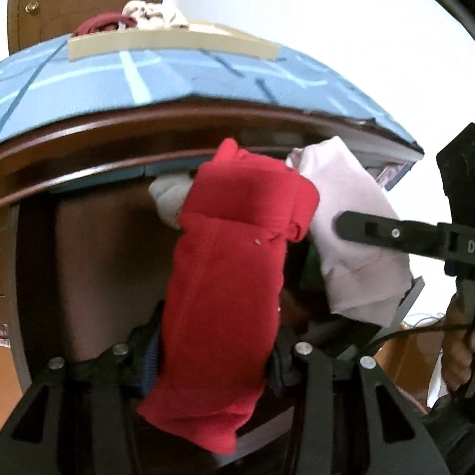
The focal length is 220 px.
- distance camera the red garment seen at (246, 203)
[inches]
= 3.6
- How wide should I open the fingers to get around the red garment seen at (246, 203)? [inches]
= 1.8
